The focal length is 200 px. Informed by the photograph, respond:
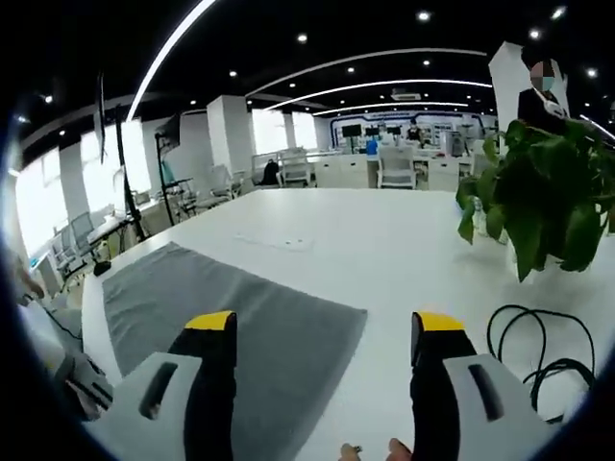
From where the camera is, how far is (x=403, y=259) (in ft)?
1.244

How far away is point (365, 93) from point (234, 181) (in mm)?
4645

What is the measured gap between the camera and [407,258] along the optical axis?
37.9cm

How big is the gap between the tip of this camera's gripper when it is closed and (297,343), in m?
0.151

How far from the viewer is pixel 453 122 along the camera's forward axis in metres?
4.827

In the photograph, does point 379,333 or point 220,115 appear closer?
point 379,333

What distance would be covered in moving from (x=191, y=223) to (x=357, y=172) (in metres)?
2.249

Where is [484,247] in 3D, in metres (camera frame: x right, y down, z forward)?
(0.388, 0.054, 0.354)

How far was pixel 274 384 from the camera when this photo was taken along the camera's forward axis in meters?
0.175

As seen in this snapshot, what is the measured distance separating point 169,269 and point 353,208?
612 mm

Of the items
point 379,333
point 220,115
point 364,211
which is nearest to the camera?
point 379,333

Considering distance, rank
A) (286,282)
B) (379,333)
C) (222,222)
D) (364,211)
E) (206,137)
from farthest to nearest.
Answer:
(206,137) > (222,222) > (364,211) > (286,282) > (379,333)

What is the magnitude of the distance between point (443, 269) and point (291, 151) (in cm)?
301.2

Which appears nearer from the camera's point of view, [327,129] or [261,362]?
[261,362]

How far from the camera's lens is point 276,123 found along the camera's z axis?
18.326 ft

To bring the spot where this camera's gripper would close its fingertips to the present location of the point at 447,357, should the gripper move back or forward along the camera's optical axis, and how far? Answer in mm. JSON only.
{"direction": "back", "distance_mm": 74}

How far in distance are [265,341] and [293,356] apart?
0.158 feet

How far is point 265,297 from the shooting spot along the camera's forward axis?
32.7 centimetres

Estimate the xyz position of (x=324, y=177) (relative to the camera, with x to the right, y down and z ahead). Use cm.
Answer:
(9.5, -68.4, 290.9)

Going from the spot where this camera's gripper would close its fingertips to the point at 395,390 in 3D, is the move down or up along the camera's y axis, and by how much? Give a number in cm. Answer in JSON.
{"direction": "down", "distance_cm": 12.2}

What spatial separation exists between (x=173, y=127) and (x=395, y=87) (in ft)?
19.069

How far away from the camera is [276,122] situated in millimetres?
5584

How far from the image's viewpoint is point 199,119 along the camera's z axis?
4172 mm

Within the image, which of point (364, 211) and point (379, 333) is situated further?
point (364, 211)

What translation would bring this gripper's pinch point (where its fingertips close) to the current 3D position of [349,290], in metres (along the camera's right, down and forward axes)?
(0.041, 0.055, 0.196)

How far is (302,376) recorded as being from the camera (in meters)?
0.186

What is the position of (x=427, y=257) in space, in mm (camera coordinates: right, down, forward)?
(223, 69, 370)
